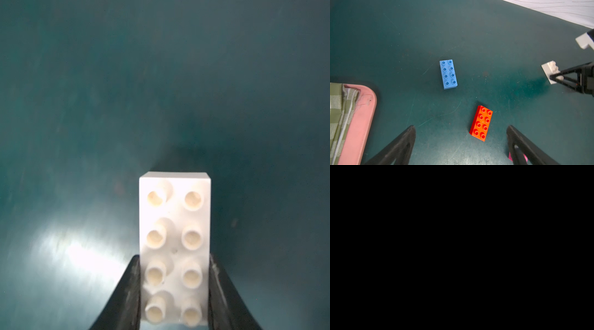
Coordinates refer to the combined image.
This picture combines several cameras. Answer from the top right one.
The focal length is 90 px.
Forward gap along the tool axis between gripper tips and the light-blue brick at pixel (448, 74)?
13.9 cm along the approach axis.
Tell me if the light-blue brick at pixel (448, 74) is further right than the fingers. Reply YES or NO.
NO
